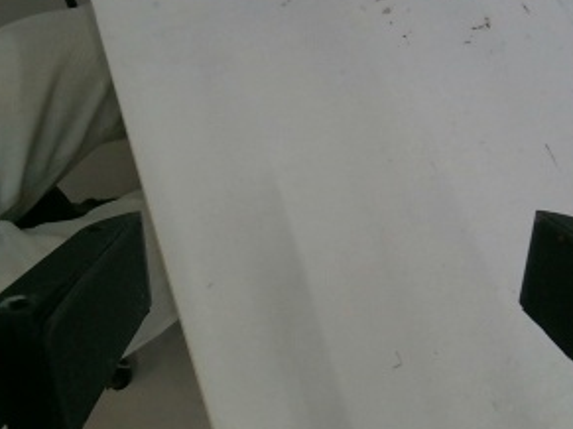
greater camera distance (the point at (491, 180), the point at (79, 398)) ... The point at (491, 180).
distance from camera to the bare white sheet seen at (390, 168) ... 0.254 m.
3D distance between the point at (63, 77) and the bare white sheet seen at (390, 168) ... 0.353 m.
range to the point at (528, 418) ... 0.219 m.
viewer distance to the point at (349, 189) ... 0.251 m.
